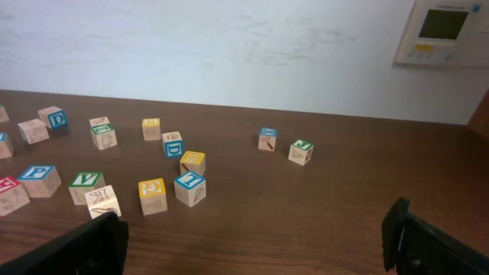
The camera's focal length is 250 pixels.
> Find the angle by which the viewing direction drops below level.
Around 29 deg.
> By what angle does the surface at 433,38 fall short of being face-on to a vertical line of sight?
Around 90 deg.
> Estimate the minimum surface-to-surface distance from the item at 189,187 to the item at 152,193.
Around 0.014 meters.
